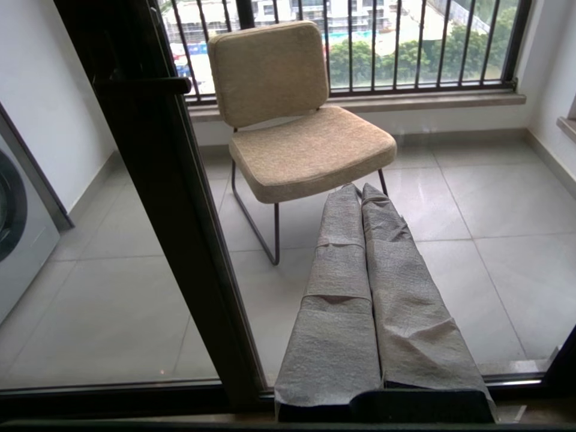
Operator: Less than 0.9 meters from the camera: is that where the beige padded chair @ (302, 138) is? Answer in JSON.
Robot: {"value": false}
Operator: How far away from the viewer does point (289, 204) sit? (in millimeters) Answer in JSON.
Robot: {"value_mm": 2040}
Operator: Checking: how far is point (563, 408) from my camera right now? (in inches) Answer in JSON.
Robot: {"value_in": 40.5}
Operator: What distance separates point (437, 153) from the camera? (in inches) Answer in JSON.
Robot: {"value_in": 90.6}
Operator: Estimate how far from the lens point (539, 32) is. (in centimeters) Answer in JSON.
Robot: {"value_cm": 197.9}
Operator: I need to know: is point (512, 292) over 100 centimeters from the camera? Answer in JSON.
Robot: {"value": true}
